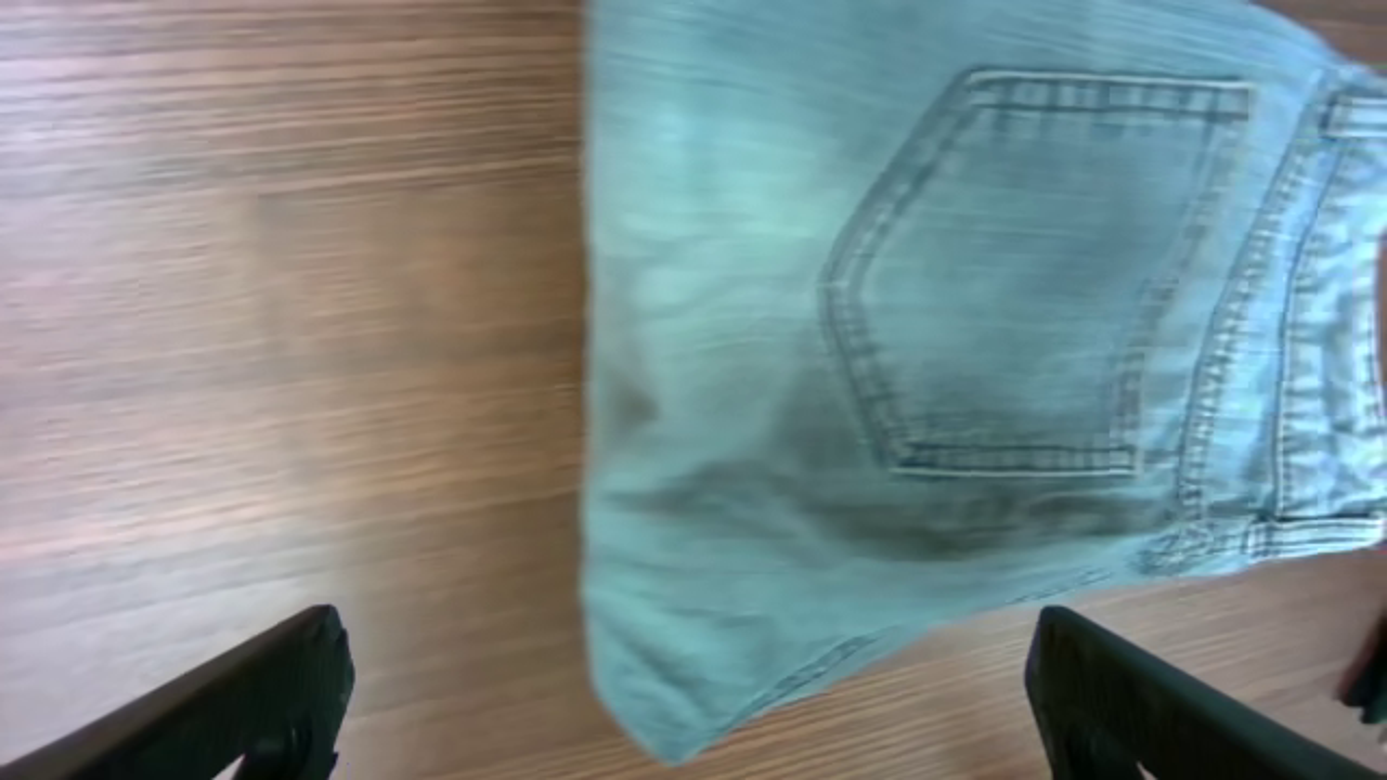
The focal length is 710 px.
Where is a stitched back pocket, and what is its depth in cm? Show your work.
Location: (1019, 241)
Opposite edges: (1024, 472), (1042, 74)
Span in the image = sqrt((1042 - 1024)^2 + (472 - 74)^2) = 398 px
Real span ≈ 14.2 cm
Depth = focal length * real span / span in the image = 710 * 14.2 / 398 = 25.3 cm
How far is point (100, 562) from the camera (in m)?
0.199
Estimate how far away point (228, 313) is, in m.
0.184
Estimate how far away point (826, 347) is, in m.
0.235
